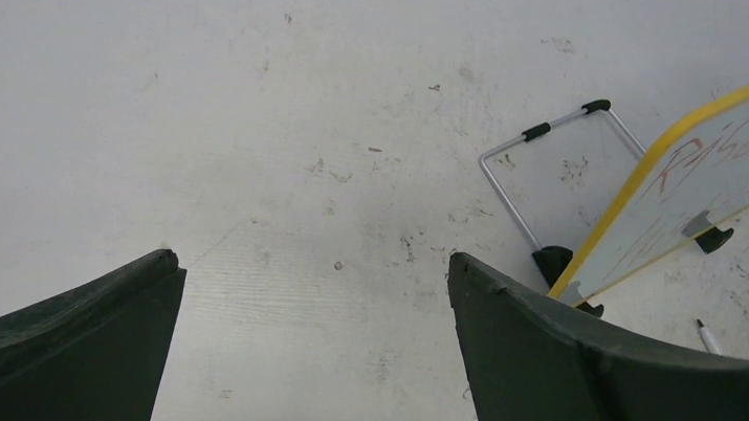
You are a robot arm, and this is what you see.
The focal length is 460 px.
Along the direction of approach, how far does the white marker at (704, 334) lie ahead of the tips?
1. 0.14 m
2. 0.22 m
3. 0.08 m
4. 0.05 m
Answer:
3
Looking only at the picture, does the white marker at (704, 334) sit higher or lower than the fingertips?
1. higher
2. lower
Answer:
2
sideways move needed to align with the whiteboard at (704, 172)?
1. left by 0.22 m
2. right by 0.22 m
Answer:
2
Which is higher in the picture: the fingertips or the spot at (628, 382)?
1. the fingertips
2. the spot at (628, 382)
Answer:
1
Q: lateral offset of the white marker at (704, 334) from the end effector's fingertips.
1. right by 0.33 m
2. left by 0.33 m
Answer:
1
